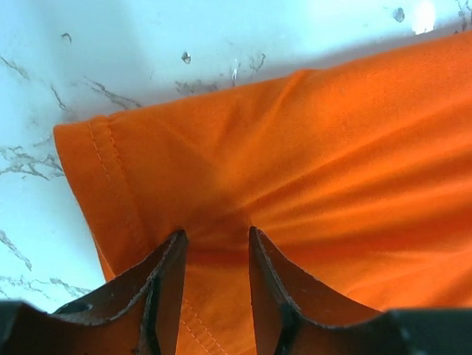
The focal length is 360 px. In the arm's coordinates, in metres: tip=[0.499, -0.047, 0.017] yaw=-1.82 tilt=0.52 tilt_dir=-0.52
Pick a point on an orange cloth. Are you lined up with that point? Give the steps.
Orange cloth: pixel (367, 163)
Going straight down, the gripper lands at: (213, 234)
Gap right in the image ≈ 0.063 m
Gap up in the image ≈ 0.027 m
Image right, in the arm's axes = (cos(yaw), sin(yaw)) = (cos(-1.82), sin(-1.82)) = (-0.247, -0.969)
Image up, in the arm's axes = (-sin(yaw), cos(yaw)) = (0.969, -0.247)
Move = gap right × image right + gap up × image up = 0.063 × (-0.247, -0.969) + 0.027 × (0.969, -0.247) = (0.011, -0.068) m
Target = tip + move = (0.499, -0.047) + (0.011, -0.068) = (0.510, -0.115) m
Distance to move = √(0.011² + (-0.068)²) = 0.069 m
Lined up (within 0.02 m)? 0.069 ≥ 0.02, so no
